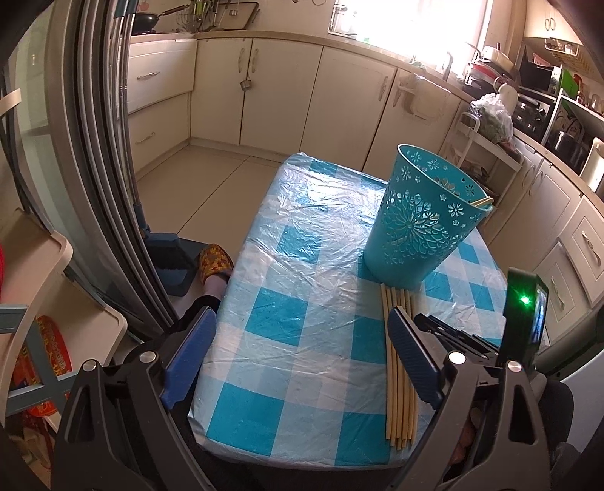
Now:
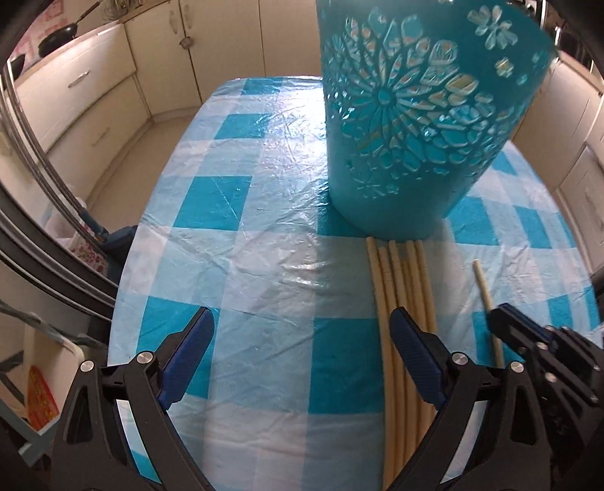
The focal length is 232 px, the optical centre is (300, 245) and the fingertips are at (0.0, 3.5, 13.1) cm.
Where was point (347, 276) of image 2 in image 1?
[370, 299]
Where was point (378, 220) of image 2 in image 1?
[389, 275]
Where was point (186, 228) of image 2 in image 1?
[285, 255]
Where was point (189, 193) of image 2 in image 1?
[284, 235]
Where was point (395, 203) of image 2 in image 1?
[399, 268]
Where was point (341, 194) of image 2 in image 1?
[372, 259]
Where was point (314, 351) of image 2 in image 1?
[354, 329]
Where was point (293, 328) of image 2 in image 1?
[345, 317]
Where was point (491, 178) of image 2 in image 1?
[457, 264]
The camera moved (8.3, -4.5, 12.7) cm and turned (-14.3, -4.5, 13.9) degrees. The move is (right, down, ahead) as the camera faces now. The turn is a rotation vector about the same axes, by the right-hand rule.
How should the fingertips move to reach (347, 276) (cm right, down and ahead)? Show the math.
In image 1: (370, 299)
Lens distortion: small
Without the rotation = (370, 299) rotated by (14.3, 4.5, -13.9) degrees = (393, 221)
Disparity in y = 221 - 276 = -55 px
Pixels from centre = 221 - 245 = -24 px
Depth = (focal length * move down - pixels from centre * move ahead) / disparity = (232 * (-4.5) - (-24) * 12.7) / (-55) = (-1044 - (-304.8)) / (-55) = -739.2 / (-55) = 13.4 cm
Right of the camera = (x - centre x) * depth / focal length = (347 - 300) * 13.4 / 232 = 2.7 cm
Down from the camera = (y - centre y) * depth / focal length = (276 - 245) * 13.4 / 232 = 1.8 cm
From the fingertips = (right, down, depth) - fingertips = (2.7, 1.8, 13.4) - (0.0, 3.5, 13.1) = (2.7, -1.7, 0.3) cm
If I closed now, would that point be between the fingertips? maybe
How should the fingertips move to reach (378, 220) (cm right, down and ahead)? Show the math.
In image 1: (389, 275)
Lens distortion: too large to triangulate
Depth ~ 13.8 cm
Right of the camera ~ 4.9 cm
Down from the camera ~ -1.6 cm
From the fingertips = (right, down, depth) - fingertips = (4.9, -1.6, 13.8) - (0.0, 3.5, 13.1) = (4.9, -5.1, 0.7) cm
If I closed now, would that point be between the fingertips? no
